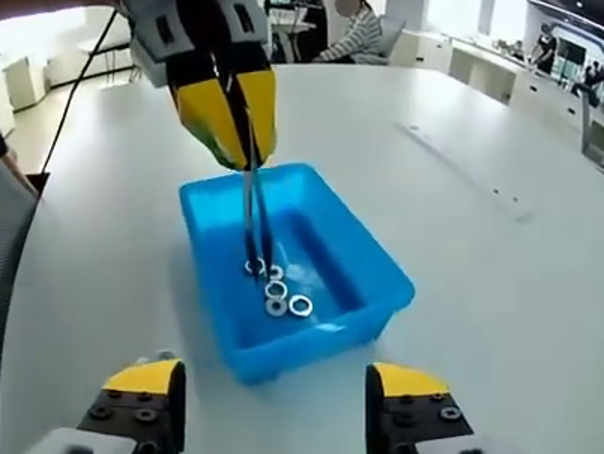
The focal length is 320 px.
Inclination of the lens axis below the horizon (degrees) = 41
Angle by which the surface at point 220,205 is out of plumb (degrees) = 6
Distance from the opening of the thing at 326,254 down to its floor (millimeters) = 51
